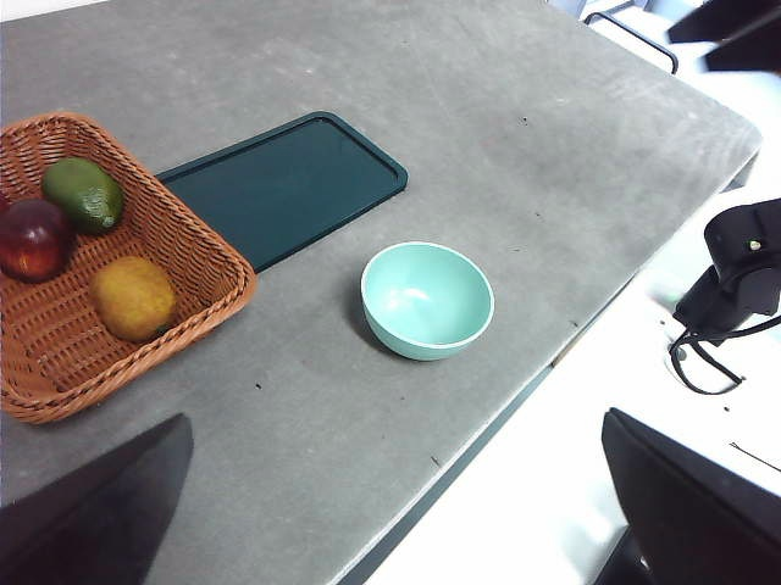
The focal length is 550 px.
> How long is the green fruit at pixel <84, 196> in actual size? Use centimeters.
7.3 centimetres
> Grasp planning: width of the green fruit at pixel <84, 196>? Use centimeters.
4.9 centimetres
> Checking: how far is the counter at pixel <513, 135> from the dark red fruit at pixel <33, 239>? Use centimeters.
57.5 centimetres
